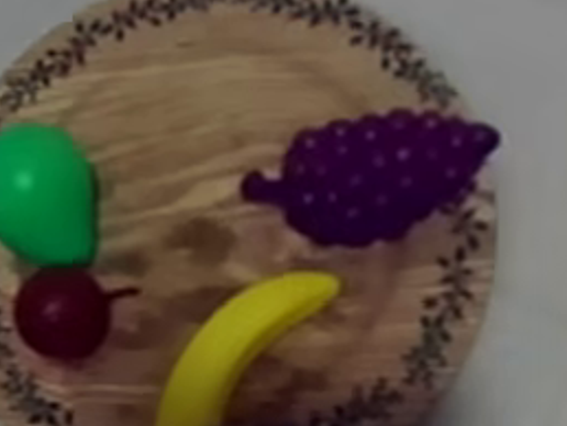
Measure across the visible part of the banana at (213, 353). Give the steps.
Physical span ≈ 2.9 cm
Endpoints: (193, 335), (239, 376)
Span in pixels = √((239 - 193)² + (376 - 335)²) = 62 px
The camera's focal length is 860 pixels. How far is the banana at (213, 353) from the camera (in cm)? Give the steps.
Depth = focal length × physical span / span in pixels = 860 × 2.9 / 62 = 40.2 cm
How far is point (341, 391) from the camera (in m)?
0.42
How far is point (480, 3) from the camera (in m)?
0.48
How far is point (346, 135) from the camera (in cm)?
41.1
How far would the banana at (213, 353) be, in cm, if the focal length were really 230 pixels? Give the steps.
Depth = focal length × physical span / span in pixels = 230 × 2.9 / 62 = 10.8 cm
